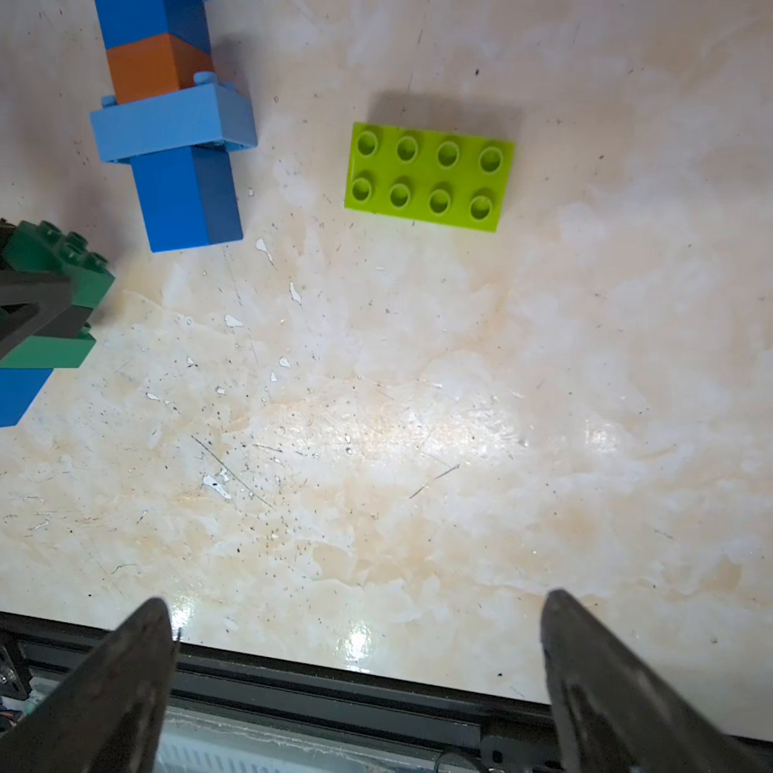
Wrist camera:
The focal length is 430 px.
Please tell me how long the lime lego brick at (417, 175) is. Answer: 2.5 in
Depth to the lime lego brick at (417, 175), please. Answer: 6.9 in
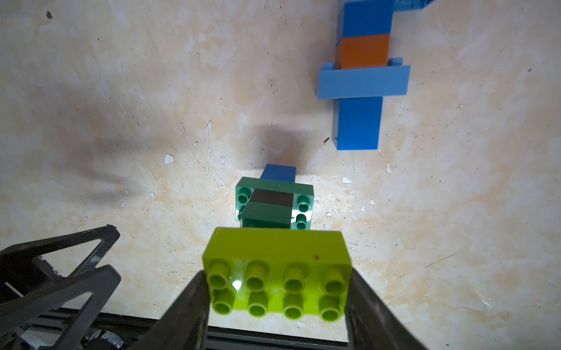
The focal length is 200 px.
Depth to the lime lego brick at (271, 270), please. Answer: 3.3 in
